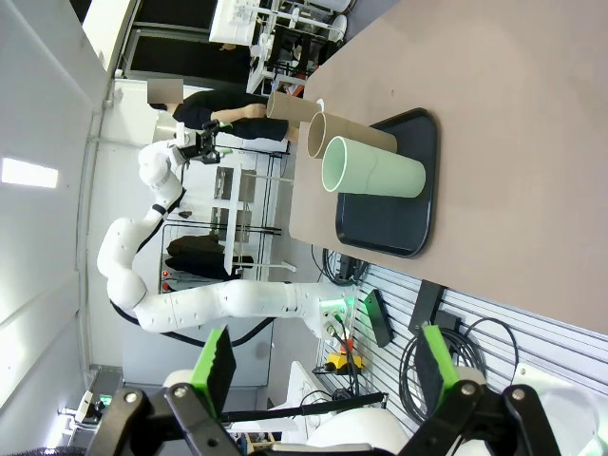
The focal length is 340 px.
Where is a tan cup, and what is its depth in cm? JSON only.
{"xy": [326, 125], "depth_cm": 55.6}
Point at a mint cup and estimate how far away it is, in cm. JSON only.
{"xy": [362, 168], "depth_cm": 48.6}
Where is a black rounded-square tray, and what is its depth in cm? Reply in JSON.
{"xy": [391, 225], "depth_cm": 62.8}
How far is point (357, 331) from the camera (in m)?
1.00
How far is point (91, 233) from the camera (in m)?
3.85
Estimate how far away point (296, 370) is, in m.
1.26
